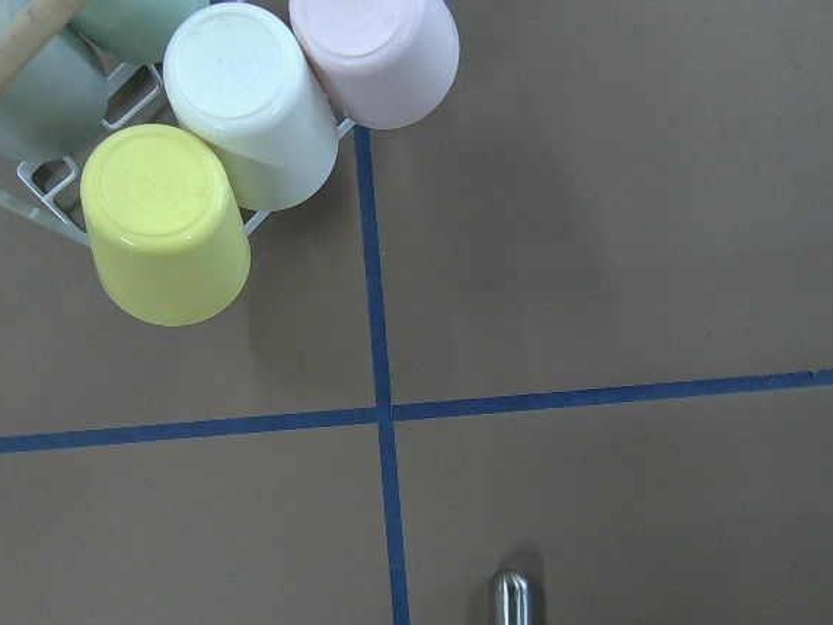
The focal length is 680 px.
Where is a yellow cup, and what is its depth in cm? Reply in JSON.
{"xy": [171, 248], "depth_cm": 27.2}
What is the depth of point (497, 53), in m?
0.431
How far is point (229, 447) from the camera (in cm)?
41.7
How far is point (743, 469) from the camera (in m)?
0.412
